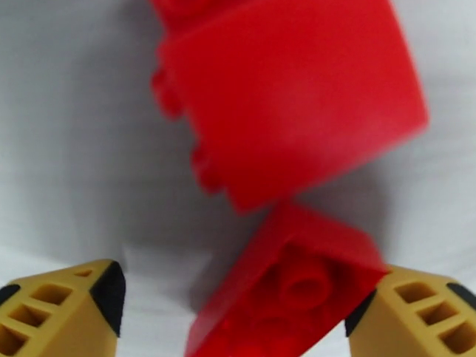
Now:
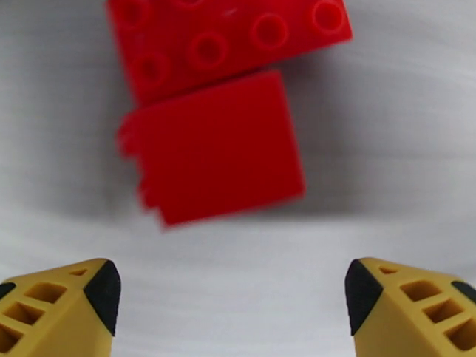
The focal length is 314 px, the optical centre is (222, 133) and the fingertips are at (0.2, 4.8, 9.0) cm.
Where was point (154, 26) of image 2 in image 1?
out of view
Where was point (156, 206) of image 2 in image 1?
[222, 183]
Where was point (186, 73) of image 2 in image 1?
out of view
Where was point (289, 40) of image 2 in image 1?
out of view
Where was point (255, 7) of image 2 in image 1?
out of view
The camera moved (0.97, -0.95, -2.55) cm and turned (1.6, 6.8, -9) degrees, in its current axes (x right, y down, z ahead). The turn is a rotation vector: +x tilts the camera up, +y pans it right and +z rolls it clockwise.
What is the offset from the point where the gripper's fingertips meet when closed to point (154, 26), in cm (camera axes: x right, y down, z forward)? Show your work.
Match in image 1: out of view, so can't triangulate
Depth ≈ 7.2 cm
Right of the camera ≈ -1.7 cm
Down from the camera ≈ -2.6 cm
From the fingertips = (right, down, depth) − fingertips = (-1.7, -2.6, 7.2) − (0.2, 4.8, 9.0) = (-1.9, -7.4, -1.8) cm
Between the fingers? no
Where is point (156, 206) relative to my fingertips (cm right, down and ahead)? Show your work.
Match in image 1: (222, 183)
Lens distortion: too large to triangulate
Depth ≈ 7.3 cm
Right of the camera = (x − centre x) × depth / focal length = (156 − 222) × 7.3 / 314 = -1.5 cm
Down from the camera = (y − centre y) × depth / focal length = (206 − 133) × 7.3 / 314 = 1.7 cm
From the fingertips = (right, down, depth) − fingertips = (-1.5, 1.7, 7.3) − (0.2, 4.8, 9.0) = (-1.7, -3.1, -1.7) cm
Between the fingers? no
